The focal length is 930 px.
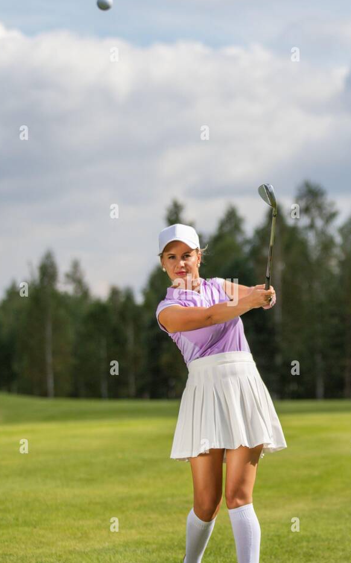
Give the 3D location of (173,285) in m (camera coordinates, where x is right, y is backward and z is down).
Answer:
(-0.01, -6.49, 0.03)

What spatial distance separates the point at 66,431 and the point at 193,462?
1655 cm

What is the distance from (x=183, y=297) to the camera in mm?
6373

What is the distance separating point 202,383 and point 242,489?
30.6 inches

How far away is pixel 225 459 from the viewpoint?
660 centimetres

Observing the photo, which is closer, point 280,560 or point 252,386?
point 252,386

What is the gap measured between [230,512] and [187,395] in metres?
0.86

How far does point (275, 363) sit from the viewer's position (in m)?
64.3

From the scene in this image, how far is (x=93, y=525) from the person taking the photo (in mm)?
10116

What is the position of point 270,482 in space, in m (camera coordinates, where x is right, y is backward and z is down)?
(1.44, -13.94, 3.05)

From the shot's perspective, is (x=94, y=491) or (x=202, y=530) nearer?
(x=202, y=530)

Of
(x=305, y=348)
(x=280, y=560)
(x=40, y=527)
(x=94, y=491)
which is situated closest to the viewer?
(x=280, y=560)

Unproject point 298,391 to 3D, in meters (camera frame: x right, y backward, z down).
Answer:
(9.42, -70.70, 8.44)

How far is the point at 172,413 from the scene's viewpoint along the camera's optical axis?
3961 cm

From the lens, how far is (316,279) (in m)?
72.7

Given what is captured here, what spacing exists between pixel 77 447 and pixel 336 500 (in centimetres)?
727

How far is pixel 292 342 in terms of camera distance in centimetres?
7018

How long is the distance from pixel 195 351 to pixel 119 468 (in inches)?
352

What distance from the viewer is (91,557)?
8.44 m

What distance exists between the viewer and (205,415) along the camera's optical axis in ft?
20.7

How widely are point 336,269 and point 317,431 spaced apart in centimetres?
5395

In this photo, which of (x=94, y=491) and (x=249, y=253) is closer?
(x=94, y=491)

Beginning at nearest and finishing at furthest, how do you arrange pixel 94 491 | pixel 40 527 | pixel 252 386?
pixel 252 386 < pixel 40 527 < pixel 94 491
